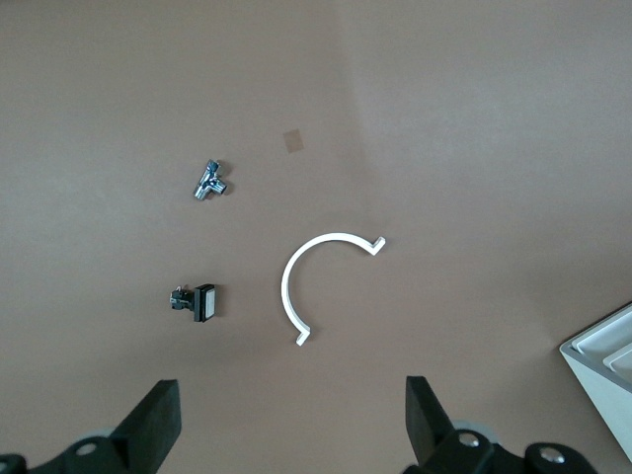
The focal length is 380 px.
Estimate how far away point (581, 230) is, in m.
0.55
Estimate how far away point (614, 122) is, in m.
0.54
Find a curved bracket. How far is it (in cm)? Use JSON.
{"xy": [339, 236], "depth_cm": 55.1}
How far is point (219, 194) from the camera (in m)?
0.56
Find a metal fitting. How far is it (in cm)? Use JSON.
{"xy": [209, 185], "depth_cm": 54.1}
